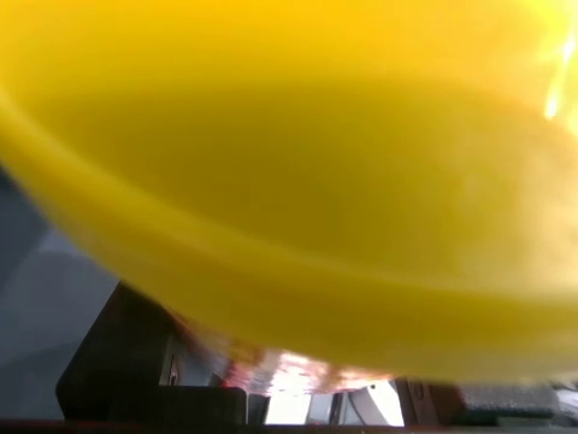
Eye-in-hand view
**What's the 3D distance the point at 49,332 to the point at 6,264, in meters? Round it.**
0.05

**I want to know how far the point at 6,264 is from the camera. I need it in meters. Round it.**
0.22

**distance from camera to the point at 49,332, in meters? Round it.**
0.21

